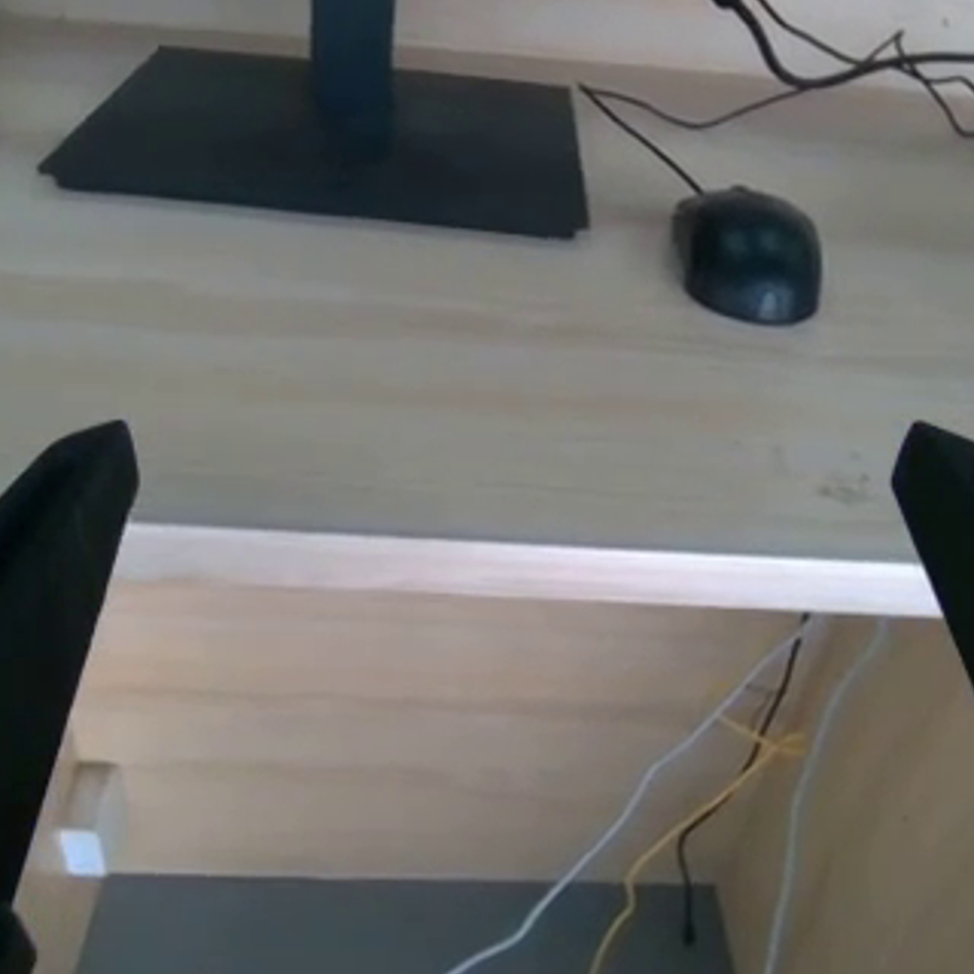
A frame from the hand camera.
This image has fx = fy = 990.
Is more or less of the black mouse found on the photo's right half than on its left half?
More
Sharing only one half of the picture, left or right, which half would mostly show the black mouse?
Right
